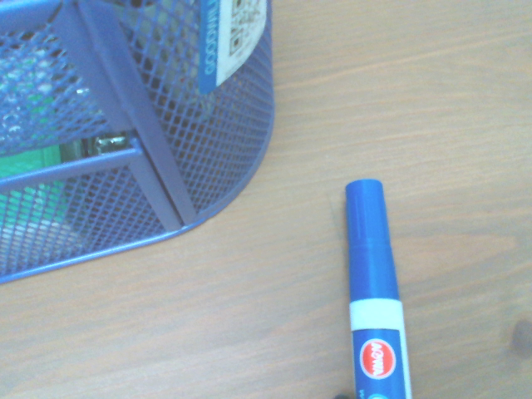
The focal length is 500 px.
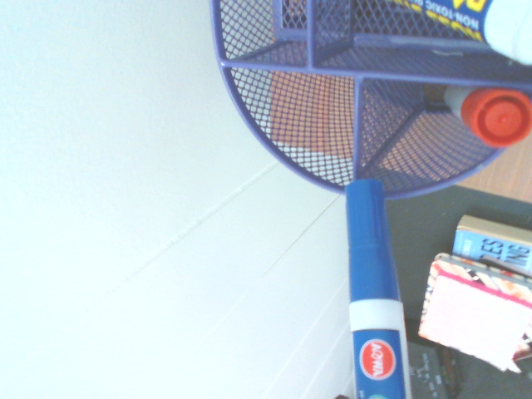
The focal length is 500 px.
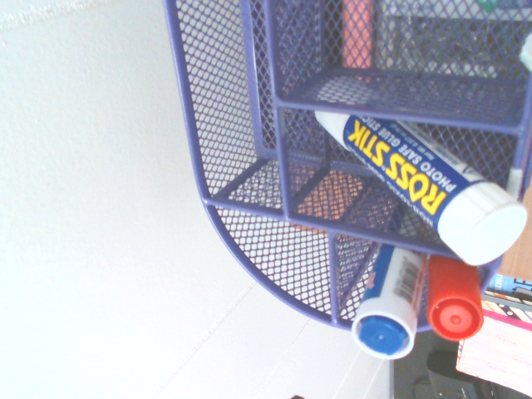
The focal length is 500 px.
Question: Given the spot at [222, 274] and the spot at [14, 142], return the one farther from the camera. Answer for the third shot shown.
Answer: the spot at [222, 274]

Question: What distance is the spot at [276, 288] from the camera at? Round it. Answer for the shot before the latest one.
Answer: ~47 centimeters

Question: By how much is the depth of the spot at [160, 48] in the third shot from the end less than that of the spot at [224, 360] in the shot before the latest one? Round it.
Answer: 30 centimeters

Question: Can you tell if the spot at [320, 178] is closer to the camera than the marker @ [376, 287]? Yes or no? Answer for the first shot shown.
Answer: no

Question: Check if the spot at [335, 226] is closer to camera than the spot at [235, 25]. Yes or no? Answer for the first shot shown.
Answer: no

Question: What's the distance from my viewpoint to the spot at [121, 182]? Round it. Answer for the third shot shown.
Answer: ~23 centimeters

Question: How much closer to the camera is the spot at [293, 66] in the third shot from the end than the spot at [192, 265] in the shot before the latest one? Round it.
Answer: 12 centimeters

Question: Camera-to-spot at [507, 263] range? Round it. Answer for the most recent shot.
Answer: ~26 centimeters

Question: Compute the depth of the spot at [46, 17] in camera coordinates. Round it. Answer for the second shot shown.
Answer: ~19 centimeters

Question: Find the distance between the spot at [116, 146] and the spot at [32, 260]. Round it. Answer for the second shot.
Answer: ~6 centimeters

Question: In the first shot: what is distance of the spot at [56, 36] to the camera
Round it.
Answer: ~8 centimeters

